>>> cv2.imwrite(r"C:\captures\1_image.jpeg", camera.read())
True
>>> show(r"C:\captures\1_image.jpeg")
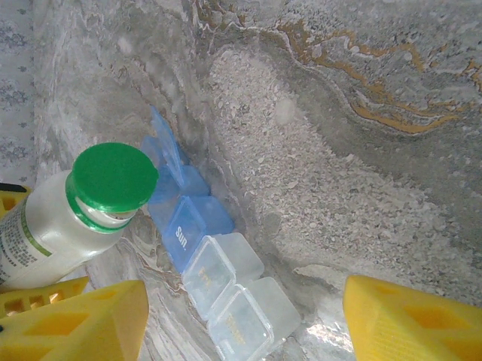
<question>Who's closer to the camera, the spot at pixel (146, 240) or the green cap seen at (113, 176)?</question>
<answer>green cap seen at (113, 176)</answer>
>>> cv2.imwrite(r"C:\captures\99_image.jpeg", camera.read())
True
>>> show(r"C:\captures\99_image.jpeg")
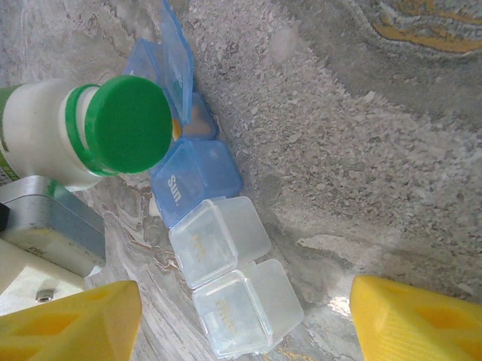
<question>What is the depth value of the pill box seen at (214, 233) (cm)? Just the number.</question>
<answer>11.3</answer>
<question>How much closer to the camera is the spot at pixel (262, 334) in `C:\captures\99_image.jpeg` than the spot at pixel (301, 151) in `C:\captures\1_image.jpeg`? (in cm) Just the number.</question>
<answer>2.9</answer>
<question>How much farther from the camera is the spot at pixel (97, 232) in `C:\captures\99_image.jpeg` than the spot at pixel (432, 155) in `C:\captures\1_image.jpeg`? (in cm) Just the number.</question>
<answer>2.4</answer>
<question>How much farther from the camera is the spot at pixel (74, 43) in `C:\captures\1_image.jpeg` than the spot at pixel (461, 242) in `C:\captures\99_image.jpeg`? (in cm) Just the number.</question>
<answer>30.2</answer>
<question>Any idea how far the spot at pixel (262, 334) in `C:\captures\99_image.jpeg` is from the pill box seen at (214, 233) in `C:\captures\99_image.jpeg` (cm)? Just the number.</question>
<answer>3.9</answer>
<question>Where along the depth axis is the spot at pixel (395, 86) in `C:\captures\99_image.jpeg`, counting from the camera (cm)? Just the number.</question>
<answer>8.3</answer>
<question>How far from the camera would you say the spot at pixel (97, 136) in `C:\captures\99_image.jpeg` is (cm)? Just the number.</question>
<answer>10.4</answer>
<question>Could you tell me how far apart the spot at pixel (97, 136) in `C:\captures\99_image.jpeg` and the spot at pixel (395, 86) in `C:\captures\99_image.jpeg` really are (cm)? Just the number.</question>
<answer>9.8</answer>
